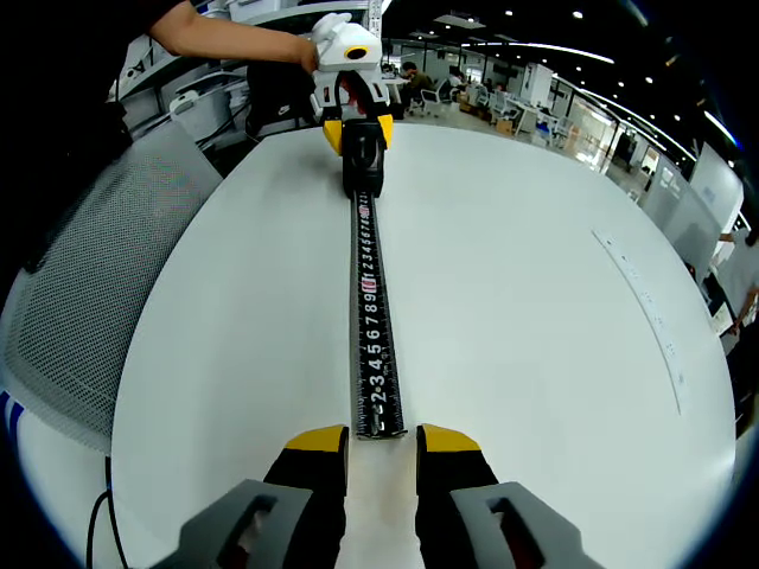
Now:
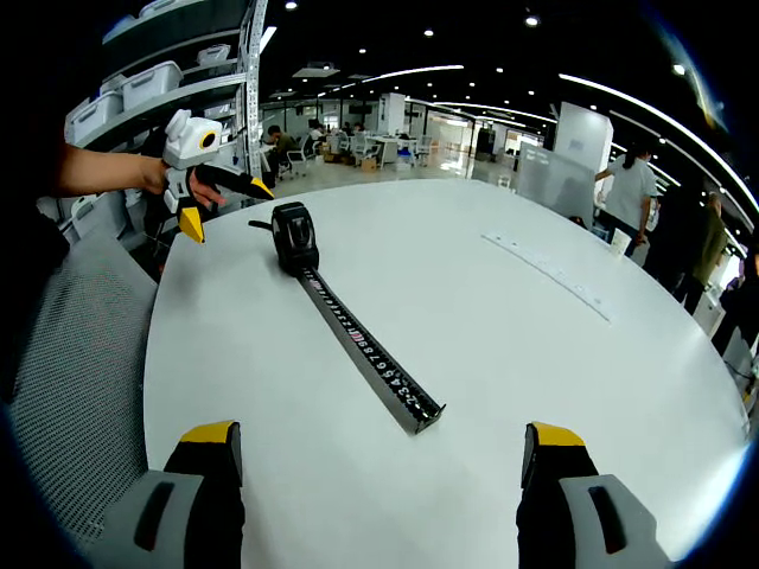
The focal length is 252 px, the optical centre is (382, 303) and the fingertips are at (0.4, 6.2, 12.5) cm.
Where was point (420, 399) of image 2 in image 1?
[389, 402]
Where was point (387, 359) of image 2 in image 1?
[384, 330]
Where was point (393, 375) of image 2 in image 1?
[378, 353]
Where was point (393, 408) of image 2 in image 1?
[357, 394]
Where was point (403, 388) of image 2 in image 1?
[379, 376]
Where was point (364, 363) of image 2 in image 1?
[355, 323]
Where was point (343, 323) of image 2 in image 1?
[364, 263]
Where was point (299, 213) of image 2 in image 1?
[371, 131]
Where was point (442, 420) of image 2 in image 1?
[405, 440]
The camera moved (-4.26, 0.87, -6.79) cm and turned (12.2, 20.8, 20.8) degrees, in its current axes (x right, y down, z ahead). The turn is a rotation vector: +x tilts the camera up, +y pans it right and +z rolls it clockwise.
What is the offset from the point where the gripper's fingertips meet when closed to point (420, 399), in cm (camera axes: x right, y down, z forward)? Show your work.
Same point in image 1: (389, 402)
Lens distortion: small
Corrected for the turn = (389, 402) rotated by (-12.2, -20.8, -20.8) degrees = (344, 482)
Parallax in y = 482 - 399 = 83 px
Pixels from centre = 482 - 303 = 179 px
Depth = (focal length * move down - pixels from centre * move ahead) / parallax = (252 * 0.87 - 179 * (-6.79)) / 83 = (219.24 - (-1215.41)) / 83 = 1434.65 / 83 = 17.3 cm
Right of the camera ≈ 2.7 cm
Down from the camera ≈ 7.0 cm
From the fingertips = (right, down, depth) - fingertips = (2.7, 7.0, 17.3) - (0.4, 6.2, 12.5) = (2.3, 0.8, 4.8) cm
Between the fingers? no
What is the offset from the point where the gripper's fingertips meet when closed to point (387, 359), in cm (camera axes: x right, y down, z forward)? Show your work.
Same point in image 1: (384, 330)
Lens distortion: small
Corrected for the turn = (384, 330) rotated by (-12.2, -20.8, -20.8) degrees = (310, 404)
Parallax in x = 310 - 387 = -77 px
Pixels from centre = 310 - 382 = -72 px
Depth = (focal length * move right - pixels from centre * move ahead) / parallax = (252 * (-4.26) - (-72) * (-6.79)) / (-77) = (-1073.52 - 488.88) / (-77) = -1562.4 / (-77) = 20.3 cm
Right of the camera ≈ 0.4 cm
Down from the camera ≈ 4.7 cm
From the fingertips = (right, down, depth) - fingertips = (0.4, 4.7, 20.3) - (0.4, 6.2, 12.5) = (0.0, -1.5, 7.8) cm
Between the fingers? no
